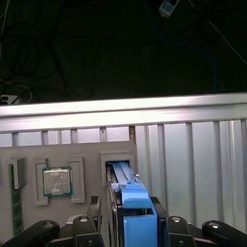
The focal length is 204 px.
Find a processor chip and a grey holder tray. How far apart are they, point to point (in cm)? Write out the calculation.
Processor chip: pixel (56, 181), depth ≈ 25.6 cm
Grey holder tray: pixel (87, 153), depth ≈ 26.9 cm
Offset in the image plane ≈ 5.0 cm
Depth offset = 26.9 - 25.6 = 1.3 cm
Distance = √(offset in the image plane² + depth offset²) = √(5.0² + 1.3²) = 5.2 cm
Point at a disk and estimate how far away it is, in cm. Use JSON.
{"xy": [130, 198], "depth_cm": 12.3}
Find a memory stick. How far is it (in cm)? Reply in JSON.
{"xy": [15, 205], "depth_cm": 24.7}
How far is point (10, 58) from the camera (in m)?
1.091
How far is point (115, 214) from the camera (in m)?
0.128
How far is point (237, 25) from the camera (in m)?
1.119
